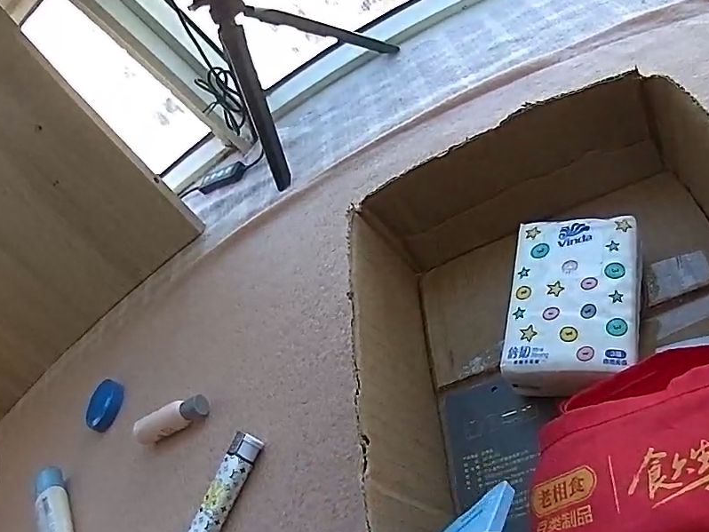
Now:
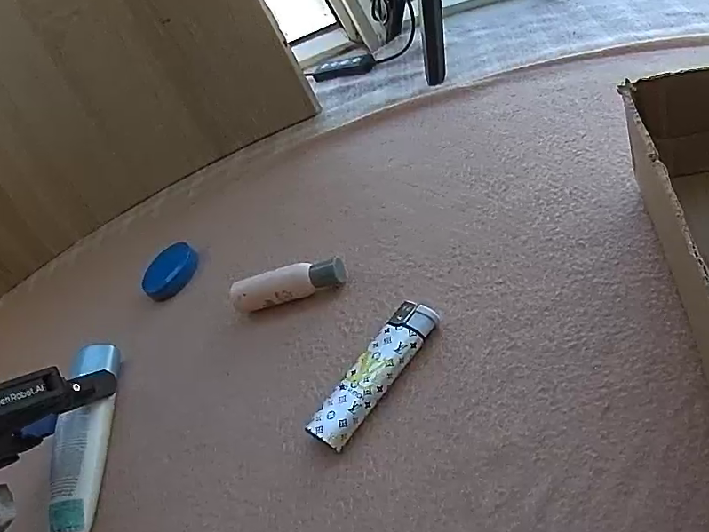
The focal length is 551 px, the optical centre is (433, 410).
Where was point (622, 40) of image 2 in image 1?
[438, 98]
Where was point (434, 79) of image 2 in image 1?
[281, 184]
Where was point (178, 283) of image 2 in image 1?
[110, 415]
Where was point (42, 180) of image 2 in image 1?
[3, 325]
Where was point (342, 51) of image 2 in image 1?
[220, 159]
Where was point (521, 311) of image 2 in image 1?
[317, 427]
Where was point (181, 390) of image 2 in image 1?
[118, 510]
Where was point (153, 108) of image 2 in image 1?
[71, 255]
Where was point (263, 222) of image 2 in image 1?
[162, 354]
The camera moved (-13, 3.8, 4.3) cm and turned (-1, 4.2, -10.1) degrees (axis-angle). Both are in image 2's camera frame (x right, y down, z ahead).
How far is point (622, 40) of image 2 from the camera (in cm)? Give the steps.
In image 1: (438, 98)
Lens distortion: too large to triangulate
Estimated depth ≈ 34.7 cm
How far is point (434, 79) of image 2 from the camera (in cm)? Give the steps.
In image 1: (281, 184)
Lens distortion: too large to triangulate
Estimated depth ≈ 39.0 cm
